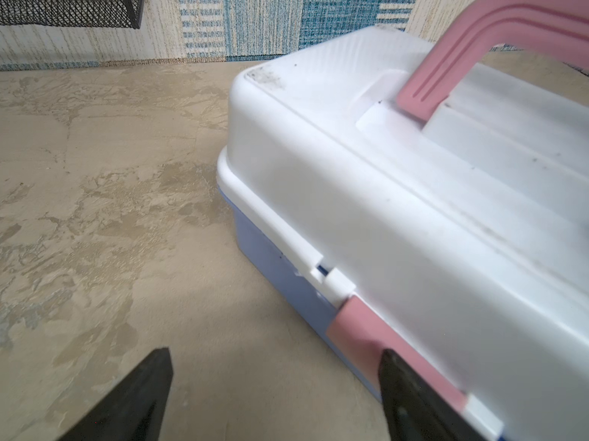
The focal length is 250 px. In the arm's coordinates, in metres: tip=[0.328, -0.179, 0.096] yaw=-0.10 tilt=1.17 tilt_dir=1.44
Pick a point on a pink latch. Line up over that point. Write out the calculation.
Pink latch: pixel (356, 333)
Going straight down, the gripper lands at: (261, 398)
Gap right in the picture ~ 0.034 m
Gap up in the picture ~ 0.010 m
Picture right, in the arm's axes = (cos(yaw), sin(yaw)) = (cos(-0.10), sin(-0.10)) = (0.995, -0.100)
Picture up, in the arm's axes = (-sin(yaw), cos(yaw)) = (0.100, 0.995)
Move = gap right * picture right + gap up * picture up = 0.034 * (0.995, -0.100) + 0.010 * (0.100, 0.995) = (0.035, 0.007) m
Target = tip + move = (0.328, -0.179) + (0.035, 0.007) = (0.363, -0.172) m
Distance to move = sqrt(0.035**2 + 0.007**2) = 0.036 m
Already lined up (within 0.02 m)? 0.036 >= 0.02, so no
